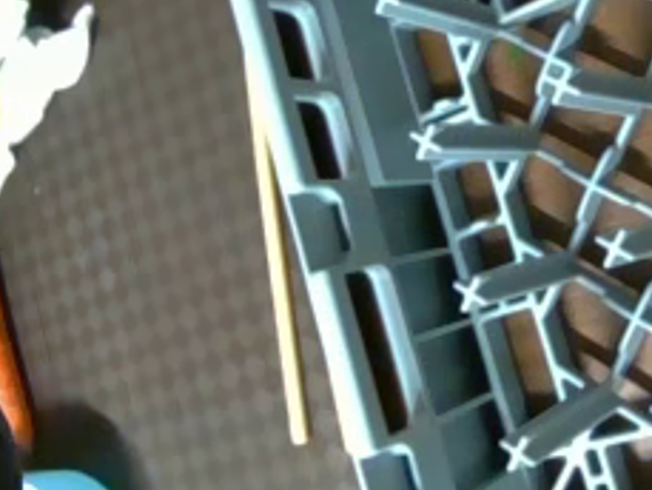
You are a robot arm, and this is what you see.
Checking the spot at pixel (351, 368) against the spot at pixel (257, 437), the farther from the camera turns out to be the spot at pixel (257, 437).
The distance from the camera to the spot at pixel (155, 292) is 52.4 centimeters.
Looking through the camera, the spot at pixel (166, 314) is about 52.0 centimeters away.
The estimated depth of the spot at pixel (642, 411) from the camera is 35.0 centimeters.
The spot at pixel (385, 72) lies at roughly 39.3 centimeters from the camera.
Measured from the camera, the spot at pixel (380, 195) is 36.9 centimeters away.
